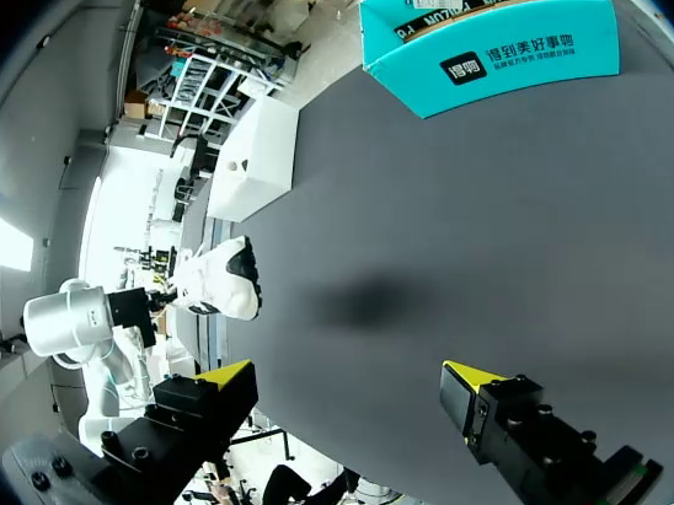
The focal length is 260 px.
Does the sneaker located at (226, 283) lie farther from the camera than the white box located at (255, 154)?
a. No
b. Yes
a
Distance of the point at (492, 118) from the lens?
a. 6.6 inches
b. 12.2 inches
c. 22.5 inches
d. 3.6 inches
b
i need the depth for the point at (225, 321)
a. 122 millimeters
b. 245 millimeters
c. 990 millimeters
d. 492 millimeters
c
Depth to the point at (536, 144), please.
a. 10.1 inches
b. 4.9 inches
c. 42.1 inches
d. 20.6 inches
a
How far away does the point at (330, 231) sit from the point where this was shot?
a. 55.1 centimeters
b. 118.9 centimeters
a
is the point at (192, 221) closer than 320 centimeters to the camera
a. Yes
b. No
a
